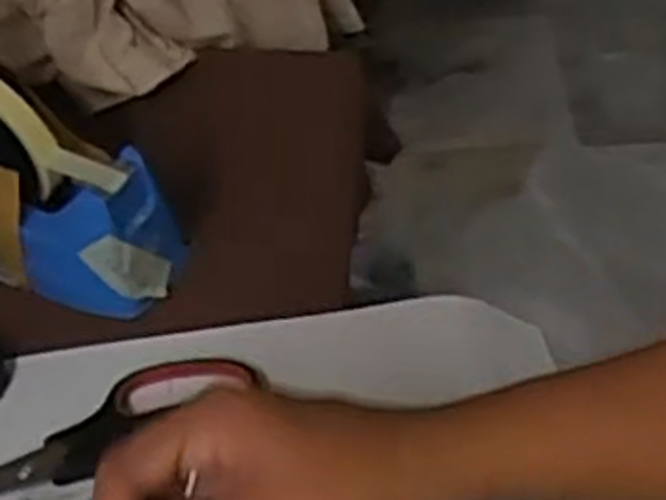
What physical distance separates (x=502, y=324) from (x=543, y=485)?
0.198 metres

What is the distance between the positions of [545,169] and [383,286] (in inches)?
8.71

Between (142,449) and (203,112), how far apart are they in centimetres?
33.6

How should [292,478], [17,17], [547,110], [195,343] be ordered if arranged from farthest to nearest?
[547,110] > [17,17] > [195,343] > [292,478]

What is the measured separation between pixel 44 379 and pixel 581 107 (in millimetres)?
1287

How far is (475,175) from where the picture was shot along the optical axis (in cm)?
167.6

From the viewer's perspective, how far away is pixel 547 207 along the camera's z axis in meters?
1.122

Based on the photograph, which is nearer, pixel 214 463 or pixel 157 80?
pixel 214 463

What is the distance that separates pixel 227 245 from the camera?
717 millimetres

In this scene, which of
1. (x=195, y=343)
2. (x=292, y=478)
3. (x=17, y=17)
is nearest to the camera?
(x=292, y=478)

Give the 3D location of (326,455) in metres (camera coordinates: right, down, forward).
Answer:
(-0.002, 0.066, 0.390)

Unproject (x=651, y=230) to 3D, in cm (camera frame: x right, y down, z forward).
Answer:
(29.0, -1.8, 113.1)

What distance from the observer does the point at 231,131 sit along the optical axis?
706mm

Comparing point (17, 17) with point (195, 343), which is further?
point (17, 17)

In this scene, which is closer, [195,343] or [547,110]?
[195,343]

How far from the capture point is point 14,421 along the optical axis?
0.545m

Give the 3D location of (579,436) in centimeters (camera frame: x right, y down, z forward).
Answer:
(8.0, 6.1, 40.3)

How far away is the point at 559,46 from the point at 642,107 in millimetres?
152

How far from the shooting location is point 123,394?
21.62 inches

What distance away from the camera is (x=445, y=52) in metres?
1.790

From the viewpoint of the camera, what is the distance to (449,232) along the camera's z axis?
167.0 cm

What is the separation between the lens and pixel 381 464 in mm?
393

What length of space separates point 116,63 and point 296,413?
32.8cm
